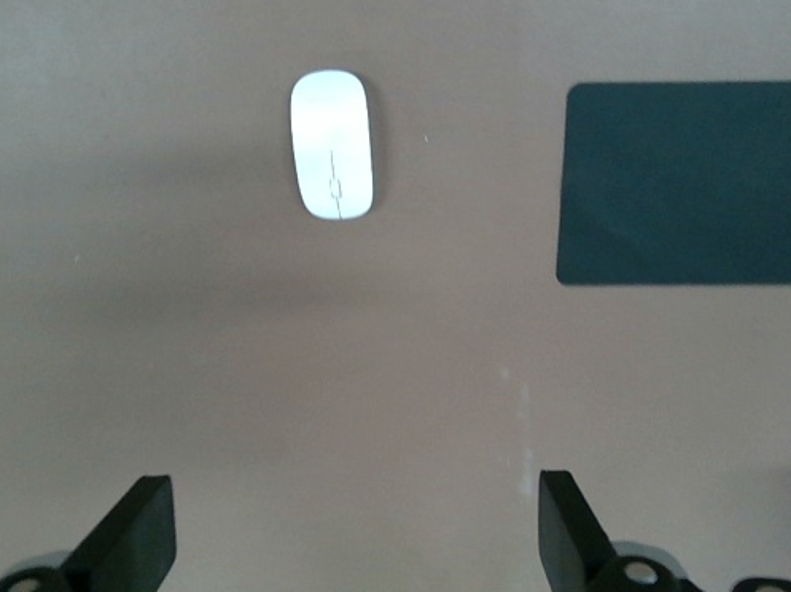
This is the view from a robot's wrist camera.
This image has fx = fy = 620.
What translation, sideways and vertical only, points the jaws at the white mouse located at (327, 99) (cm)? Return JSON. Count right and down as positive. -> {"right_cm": -4.3, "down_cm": -14.8}
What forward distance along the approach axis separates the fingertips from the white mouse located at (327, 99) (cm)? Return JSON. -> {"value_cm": 31.1}
